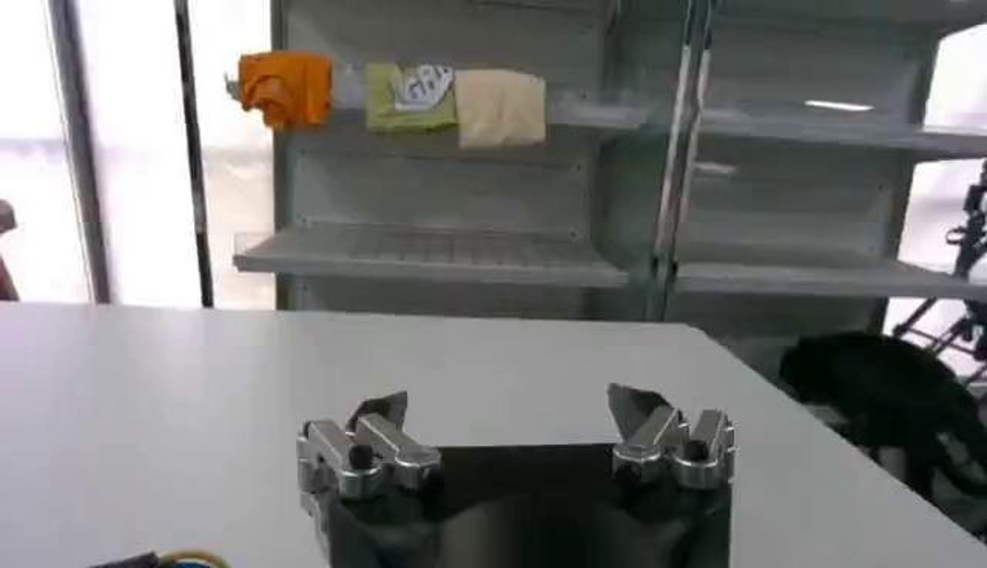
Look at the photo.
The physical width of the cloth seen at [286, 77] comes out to 0.181 m.
